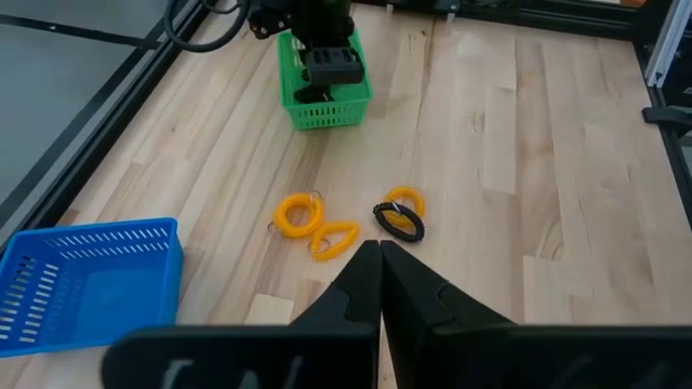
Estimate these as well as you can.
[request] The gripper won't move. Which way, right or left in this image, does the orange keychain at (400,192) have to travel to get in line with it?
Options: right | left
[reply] left
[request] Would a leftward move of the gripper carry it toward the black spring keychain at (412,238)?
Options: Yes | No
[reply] No
